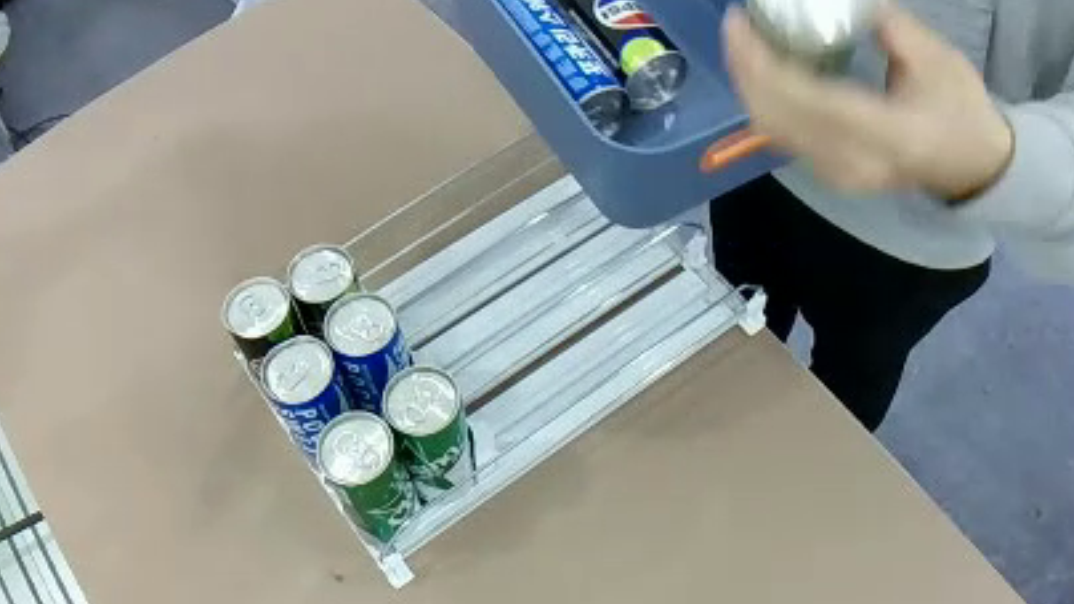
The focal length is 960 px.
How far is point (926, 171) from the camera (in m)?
0.426
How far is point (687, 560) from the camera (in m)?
0.723
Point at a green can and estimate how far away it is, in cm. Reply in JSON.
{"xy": [360, 464], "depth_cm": 60.6}
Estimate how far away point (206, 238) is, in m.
0.853
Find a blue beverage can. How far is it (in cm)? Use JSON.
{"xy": [360, 325], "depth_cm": 64.6}
